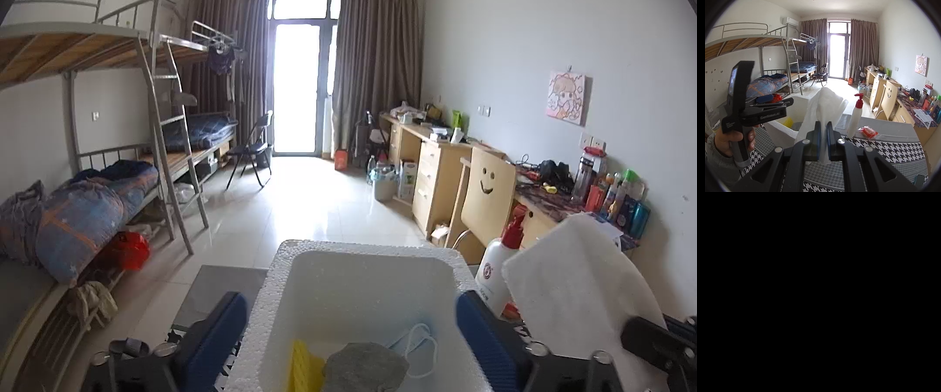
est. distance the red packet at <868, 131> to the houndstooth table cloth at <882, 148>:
0.105 metres.
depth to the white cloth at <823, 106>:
0.123 metres.
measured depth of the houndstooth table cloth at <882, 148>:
0.289 metres.
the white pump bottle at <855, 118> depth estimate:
0.309 metres.
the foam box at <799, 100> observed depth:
0.333 metres.
